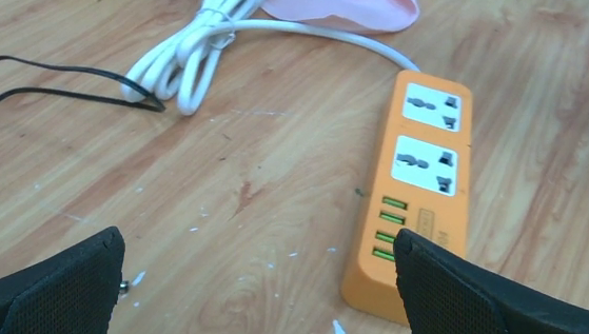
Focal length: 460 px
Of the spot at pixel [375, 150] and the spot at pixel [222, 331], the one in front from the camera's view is the spot at pixel [222, 331].
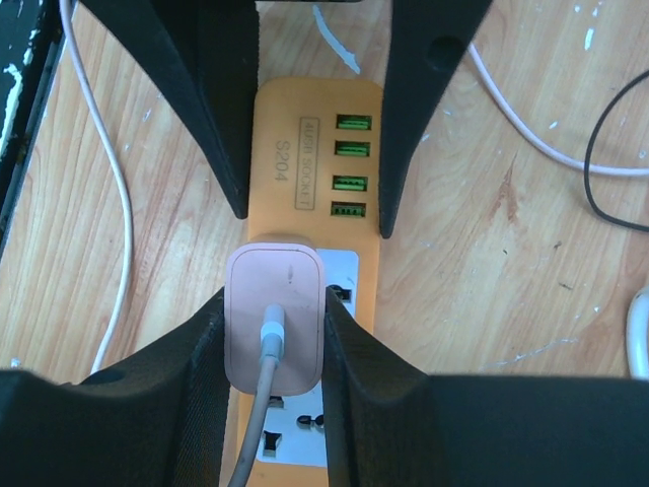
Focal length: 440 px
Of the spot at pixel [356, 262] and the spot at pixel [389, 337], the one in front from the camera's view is the spot at pixel [356, 262].
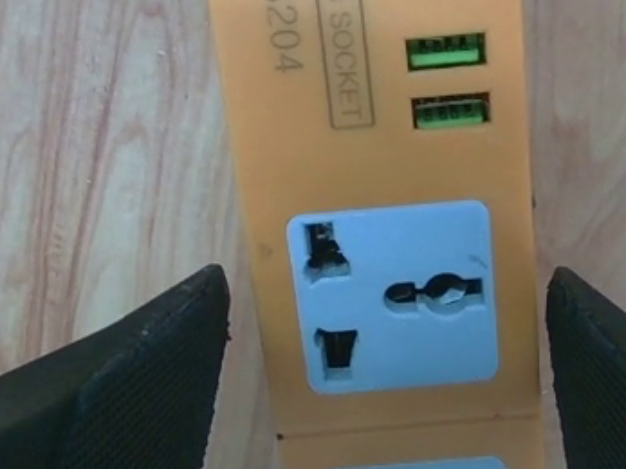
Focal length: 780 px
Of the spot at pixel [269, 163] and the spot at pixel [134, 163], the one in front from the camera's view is the spot at pixel [269, 163].
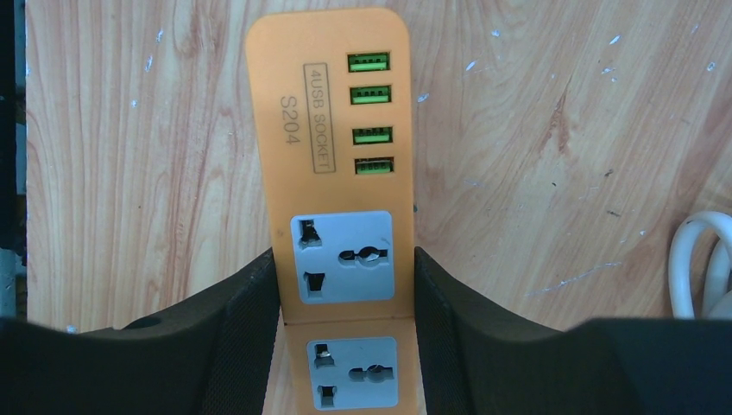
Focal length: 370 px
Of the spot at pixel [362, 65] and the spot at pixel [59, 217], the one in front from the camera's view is the spot at pixel [362, 65].
